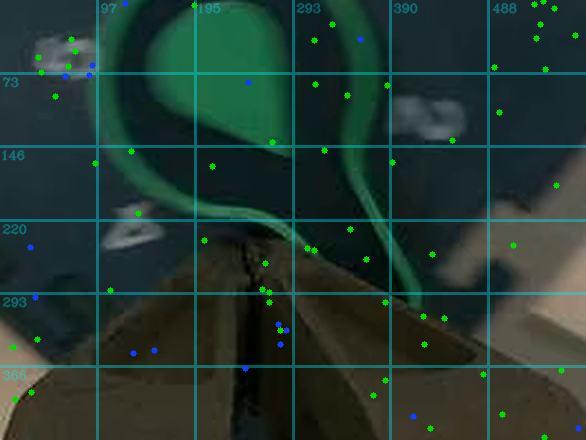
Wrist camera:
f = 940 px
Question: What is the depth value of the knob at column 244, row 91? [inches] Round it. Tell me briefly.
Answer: Around 5 inches.

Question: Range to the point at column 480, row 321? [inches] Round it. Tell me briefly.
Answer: Somewhere near 6 inches.

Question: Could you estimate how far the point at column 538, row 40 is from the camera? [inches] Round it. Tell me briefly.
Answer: About 6 inches.

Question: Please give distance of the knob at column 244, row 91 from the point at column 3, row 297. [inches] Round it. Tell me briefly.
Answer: My estimate is 2 inches.

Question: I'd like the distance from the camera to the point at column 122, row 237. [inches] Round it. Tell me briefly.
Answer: It's about 6 inches away.

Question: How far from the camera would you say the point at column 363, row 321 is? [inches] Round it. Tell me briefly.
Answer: It's 4 inches away.

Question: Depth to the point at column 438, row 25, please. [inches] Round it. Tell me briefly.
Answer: Roughly 6 inches.

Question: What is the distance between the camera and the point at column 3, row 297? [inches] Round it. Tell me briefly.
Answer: 6 inches or so.

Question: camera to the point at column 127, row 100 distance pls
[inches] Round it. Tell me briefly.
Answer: I'd say 5 inches.

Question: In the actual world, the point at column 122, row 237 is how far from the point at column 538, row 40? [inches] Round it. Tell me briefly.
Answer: I get 3 inches.

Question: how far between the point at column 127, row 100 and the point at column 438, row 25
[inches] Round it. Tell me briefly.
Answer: Somewhere around 2 inches.

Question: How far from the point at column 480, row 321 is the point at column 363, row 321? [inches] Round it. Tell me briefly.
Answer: It's about 2 inches.

